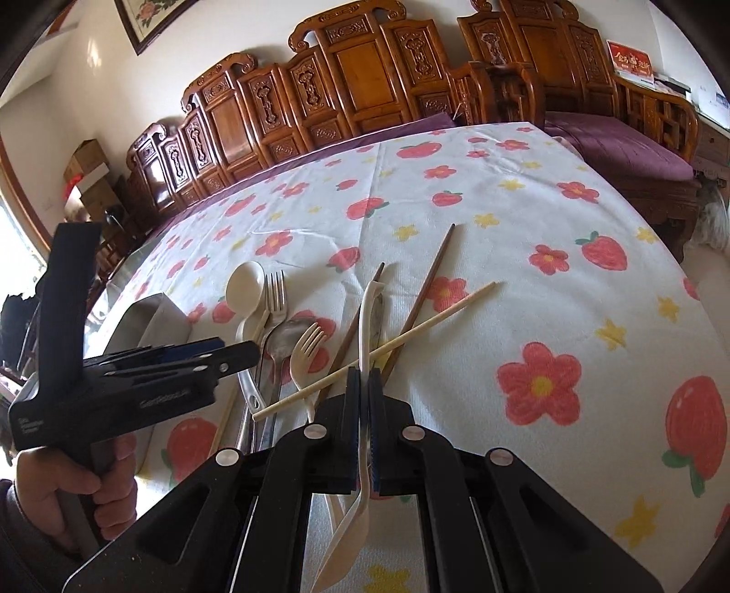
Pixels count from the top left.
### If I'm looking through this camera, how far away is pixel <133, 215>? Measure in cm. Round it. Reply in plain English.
The range from the camera to pixel <133, 215> is 143 cm.

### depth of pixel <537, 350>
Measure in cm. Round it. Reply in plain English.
The z-distance from the camera to pixel <537, 350> is 15 cm.

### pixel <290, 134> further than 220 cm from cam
No

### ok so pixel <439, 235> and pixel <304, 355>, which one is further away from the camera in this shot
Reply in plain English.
Comparing pixel <304, 355> and pixel <439, 235>, the more distant object is pixel <439, 235>.

